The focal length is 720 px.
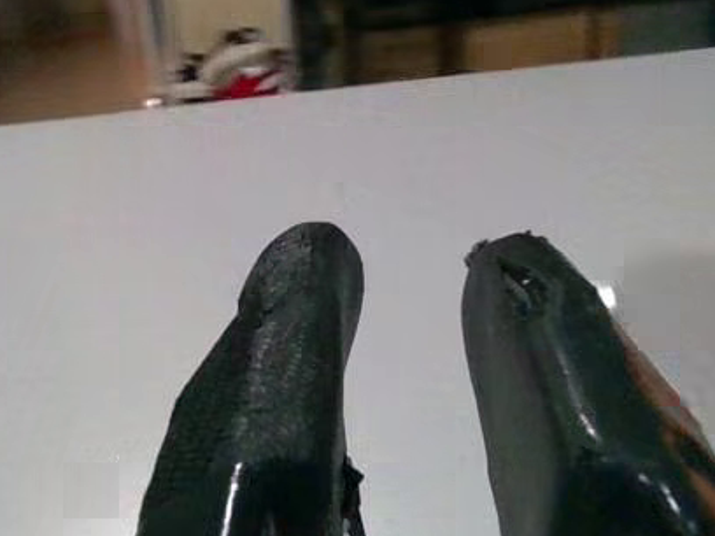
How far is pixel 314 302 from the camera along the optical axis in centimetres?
7.5

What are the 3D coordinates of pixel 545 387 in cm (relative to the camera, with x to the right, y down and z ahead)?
(1.8, 1.1, 6.8)

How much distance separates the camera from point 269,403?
6.4 centimetres

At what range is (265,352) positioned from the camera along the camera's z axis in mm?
69

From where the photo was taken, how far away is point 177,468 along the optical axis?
63 mm

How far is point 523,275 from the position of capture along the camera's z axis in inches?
3.10

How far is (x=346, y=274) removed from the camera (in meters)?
0.084

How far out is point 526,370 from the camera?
0.236 feet

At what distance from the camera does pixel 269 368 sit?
67 millimetres

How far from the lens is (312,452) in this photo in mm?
62
